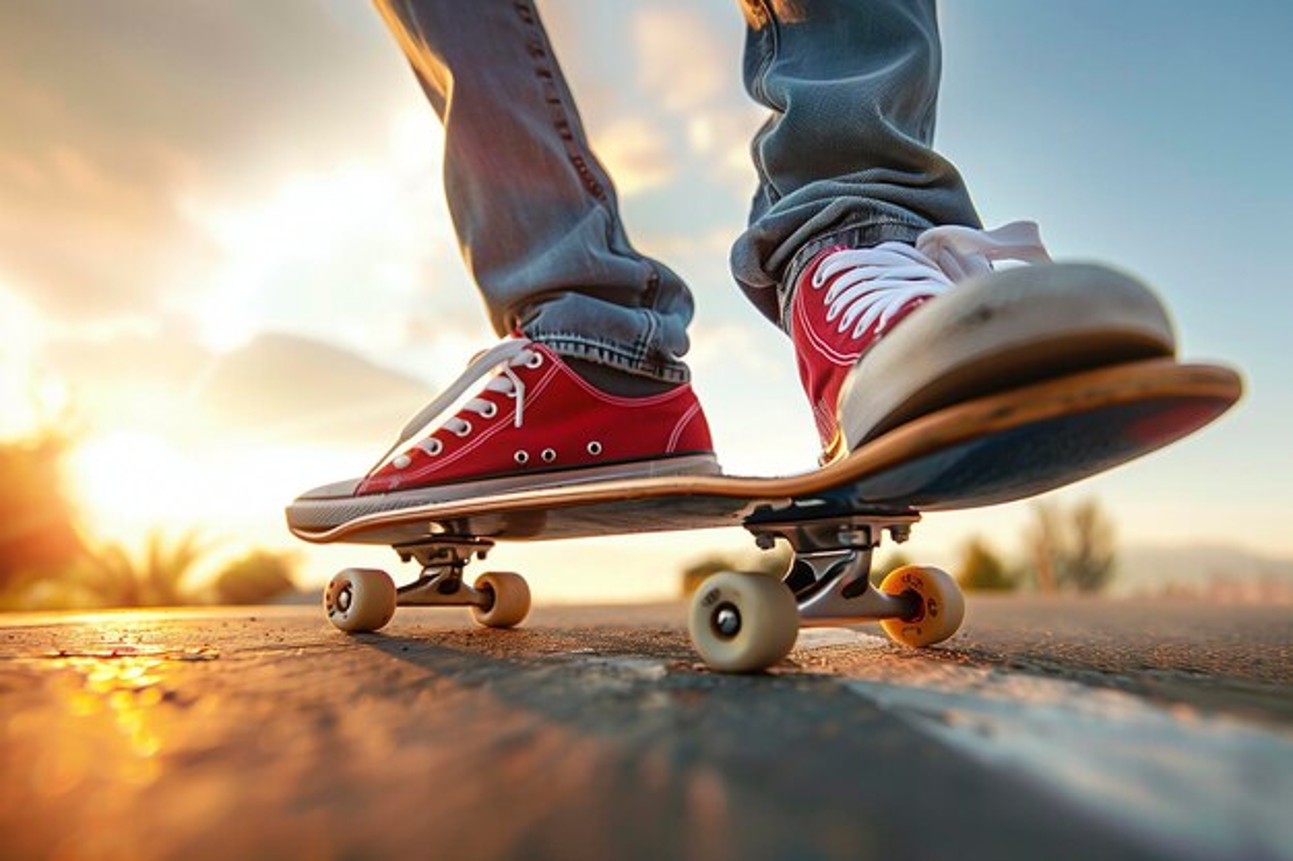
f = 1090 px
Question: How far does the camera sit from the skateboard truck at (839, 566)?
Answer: approximately 0.584m

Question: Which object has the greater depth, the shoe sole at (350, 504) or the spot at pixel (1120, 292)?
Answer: the shoe sole at (350, 504)

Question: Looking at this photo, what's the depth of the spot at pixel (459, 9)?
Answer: approximately 0.761m

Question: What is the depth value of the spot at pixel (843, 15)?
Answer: approximately 0.675m

